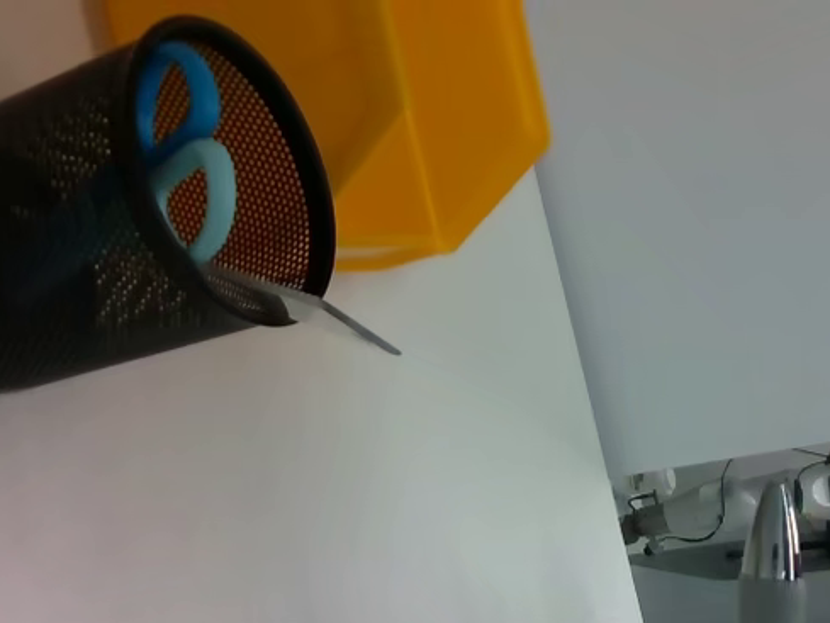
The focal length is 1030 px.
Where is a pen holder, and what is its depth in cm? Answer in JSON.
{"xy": [72, 255], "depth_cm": 26.2}
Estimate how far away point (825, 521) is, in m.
1.971
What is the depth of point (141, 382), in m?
0.370
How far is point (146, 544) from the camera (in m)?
0.358
